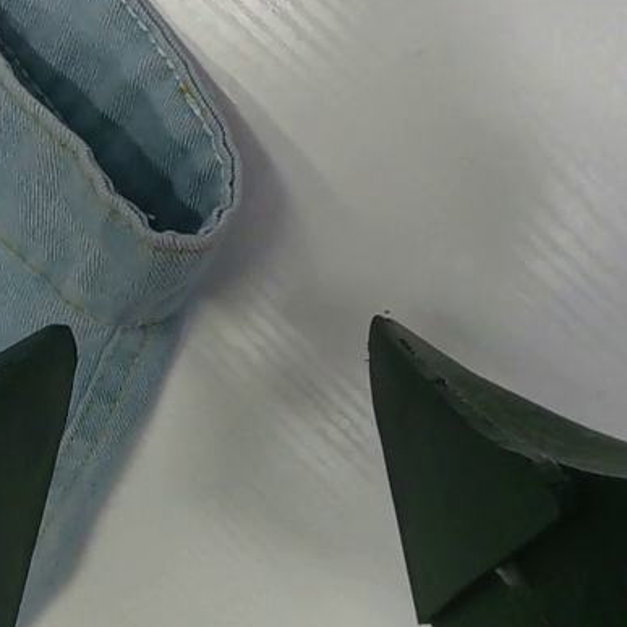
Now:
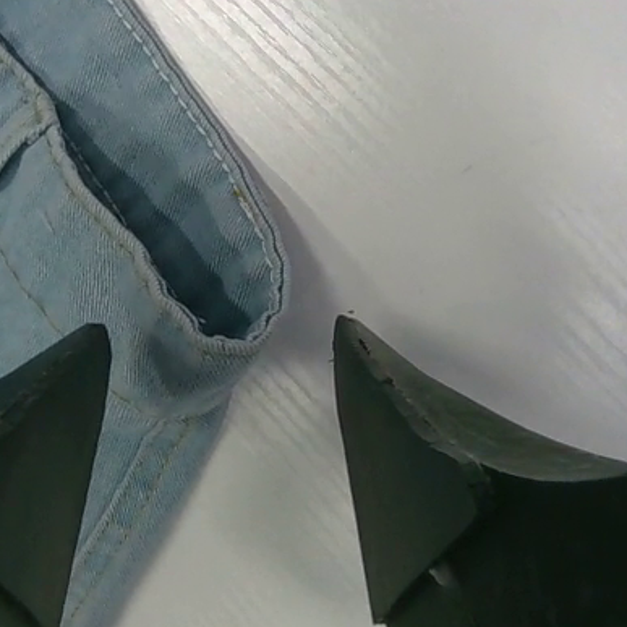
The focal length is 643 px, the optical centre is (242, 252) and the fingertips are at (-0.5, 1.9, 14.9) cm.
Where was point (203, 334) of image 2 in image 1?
[153, 230]
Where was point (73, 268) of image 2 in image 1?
[16, 174]
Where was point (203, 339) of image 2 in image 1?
[153, 234]
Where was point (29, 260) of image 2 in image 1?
out of view
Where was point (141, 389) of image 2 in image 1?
[95, 296]
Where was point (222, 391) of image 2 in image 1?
[178, 292]
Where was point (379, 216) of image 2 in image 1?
[330, 107]
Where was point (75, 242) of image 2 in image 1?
[15, 146]
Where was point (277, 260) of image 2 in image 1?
[227, 155]
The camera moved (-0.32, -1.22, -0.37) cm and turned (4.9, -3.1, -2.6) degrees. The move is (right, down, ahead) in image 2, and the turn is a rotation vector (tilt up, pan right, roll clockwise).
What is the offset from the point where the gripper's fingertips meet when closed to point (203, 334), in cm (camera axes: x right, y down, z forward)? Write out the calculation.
Same point in image 1: (153, 230)
Lens distortion: small
Without the rotation = (153, 230) rotated by (-4.9, 3.1, 2.6) degrees = (188, 282)
Parallax in y = 282 - 334 = -52 px
Pixels from centre = 282 - 252 = 30 px
Depth = (focal length * move down - pixels from centre * move ahead) / parallax = (643 * (-1.22) - 30 * (-0.37)) / (-52) = (-784.46 - (-11.1)) / (-52) = -773.36 / (-52) = 14.9 cm
Right of the camera = (x - centre x) * depth / focal length = (203 - 242) * 14.9 / 643 = -0.9 cm
Down from the camera = (y - centre y) * depth / focal length = (334 - 252) * 14.9 / 643 = 1.9 cm
Offset = (right, down, depth) - fingertips = (-0.9, 1.9, 14.9) - (-0.5, 1.9, 14.9) = (-0.4, 0.0, 0.0) cm
Would closing now pinch that exact spot? yes
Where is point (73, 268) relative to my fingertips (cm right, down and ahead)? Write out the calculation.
Same point in image 1: (16, 174)
Lens distortion: small
Without the rotation = (16, 174) rotated by (-4.9, 3.1, 2.6) degrees = (58, 221)
Parallax in y = 221 - 268 = -47 px
Pixels from centre = 221 - 252 = -31 px
Depth = (focal length * move down - pixels from centre * move ahead) / parallax = (643 * (-1.22) - (-31) * (-0.37)) / (-47) = (-784.46 - 11.47) / (-47) = -795.93 / (-47) = 16.9 cm
Right of the camera = (x - centre x) * depth / focal length = (73 - 242) * 16.9 / 643 = -4.4 cm
Down from the camera = (y - centre y) * depth / focal length = (268 - 252) * 16.9 / 643 = 0.4 cm
Offset = (right, down, depth) - fingertips = (-4.4, 0.4, 16.9) - (-0.5, 1.9, 14.9) = (-3.9, -1.5, 2.0) cm
Would closing now pinch that exact spot? no
